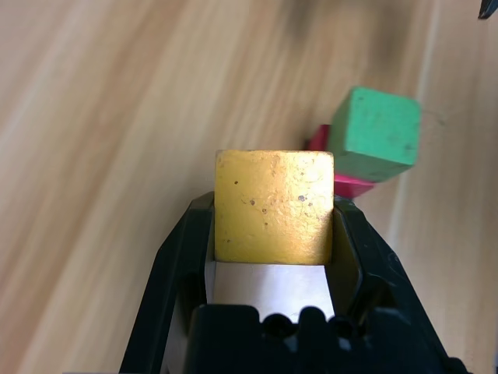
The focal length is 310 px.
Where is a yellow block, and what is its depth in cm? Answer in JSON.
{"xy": [274, 195], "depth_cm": 10.5}
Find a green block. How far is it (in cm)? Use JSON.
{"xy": [372, 143], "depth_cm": 16.6}
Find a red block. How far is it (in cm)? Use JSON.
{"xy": [348, 187], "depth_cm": 21.2}
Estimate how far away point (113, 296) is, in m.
0.21
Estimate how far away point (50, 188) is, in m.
0.23
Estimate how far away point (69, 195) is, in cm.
22.8
